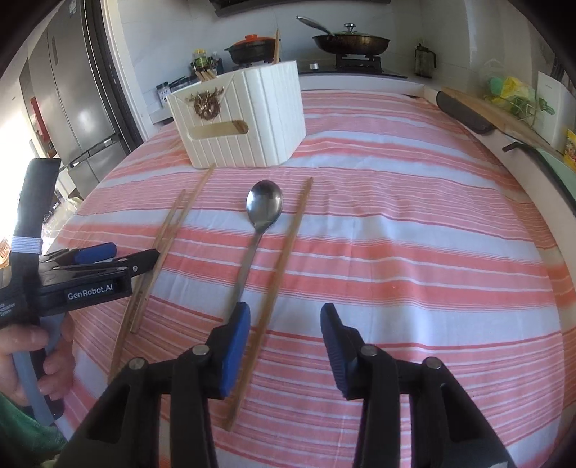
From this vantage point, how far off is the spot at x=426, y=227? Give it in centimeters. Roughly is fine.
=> about 16 cm
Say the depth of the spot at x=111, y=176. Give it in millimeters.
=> about 396 mm
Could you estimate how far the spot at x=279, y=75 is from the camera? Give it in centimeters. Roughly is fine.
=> about 19 cm
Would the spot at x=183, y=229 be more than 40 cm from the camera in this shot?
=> no
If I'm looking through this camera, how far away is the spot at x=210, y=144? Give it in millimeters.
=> about 256 mm
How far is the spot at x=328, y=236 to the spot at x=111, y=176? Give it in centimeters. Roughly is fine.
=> about 53 cm
